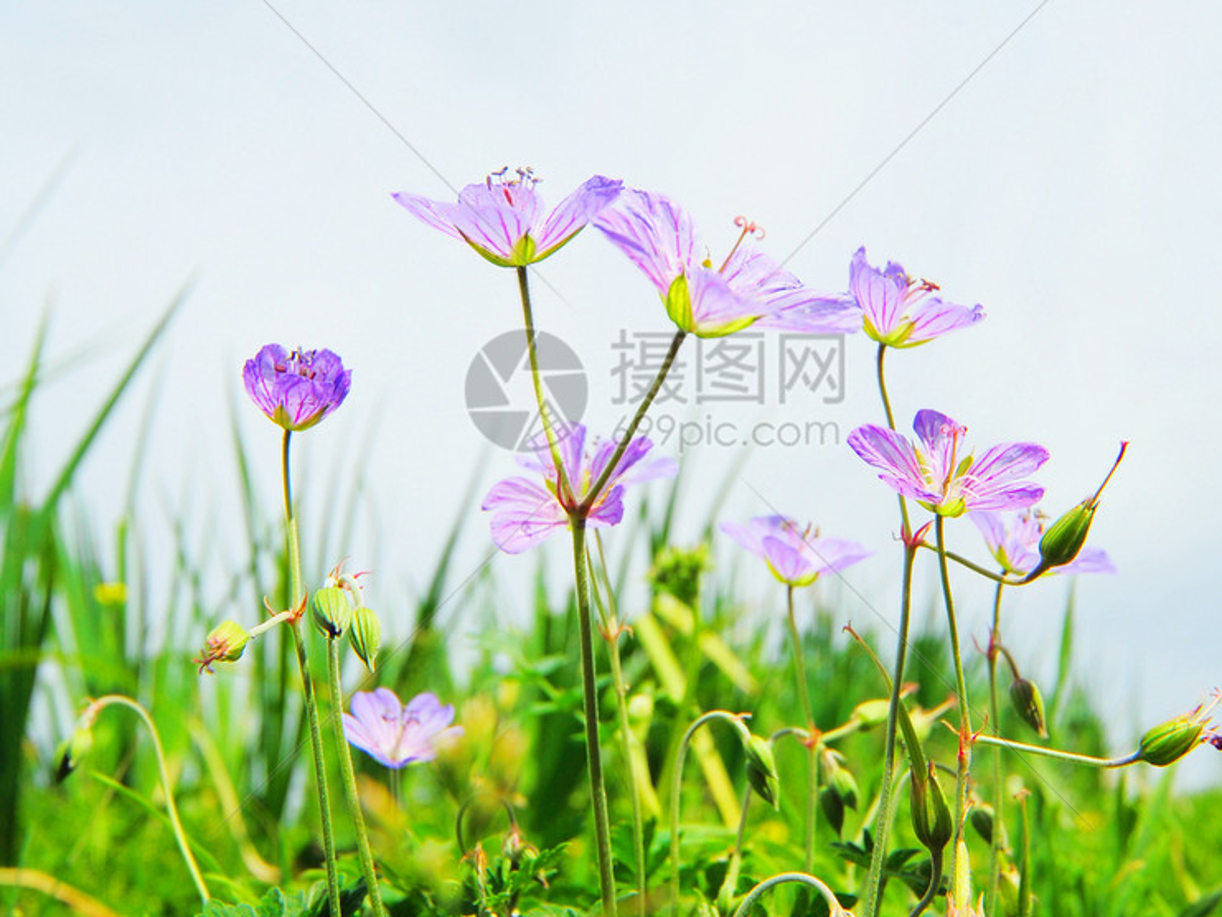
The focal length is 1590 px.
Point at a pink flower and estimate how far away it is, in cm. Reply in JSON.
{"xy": [512, 216], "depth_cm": 21.5}
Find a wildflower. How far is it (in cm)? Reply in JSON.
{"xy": [709, 282], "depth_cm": 20.7}
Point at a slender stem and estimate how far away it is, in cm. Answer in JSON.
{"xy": [314, 762], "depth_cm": 23.1}
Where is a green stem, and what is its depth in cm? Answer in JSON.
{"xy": [602, 865], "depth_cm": 19.9}
